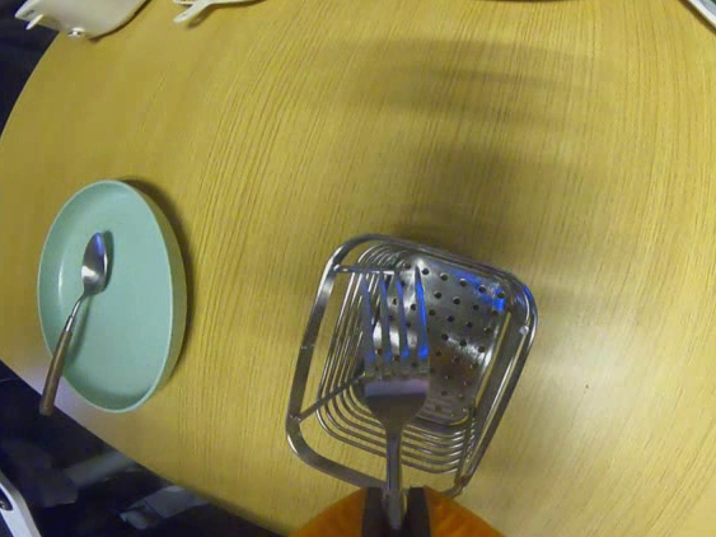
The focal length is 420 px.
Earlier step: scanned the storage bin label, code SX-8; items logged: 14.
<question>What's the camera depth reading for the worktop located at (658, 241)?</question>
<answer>0.192 m</answer>
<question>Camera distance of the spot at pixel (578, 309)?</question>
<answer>0.206 m</answer>
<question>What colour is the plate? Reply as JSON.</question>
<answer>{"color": "light green"}</answer>
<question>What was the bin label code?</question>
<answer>The bin label code was SX-8.</answer>
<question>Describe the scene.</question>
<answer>A gripper with orange parts holds a fork above a wire basket on a wood-grain table. To the left is a pale green plate with a spoon resting on it. A few partly visible white items sit at the edges of the view.</answer>
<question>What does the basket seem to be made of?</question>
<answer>Shiny metal</answer>
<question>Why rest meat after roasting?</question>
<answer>To keep it juicy</answer>
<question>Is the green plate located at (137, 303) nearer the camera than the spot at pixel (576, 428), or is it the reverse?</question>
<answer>the spot at pixel (576, 428)</answer>
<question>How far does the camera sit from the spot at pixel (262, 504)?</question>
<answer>0.265 m</answer>
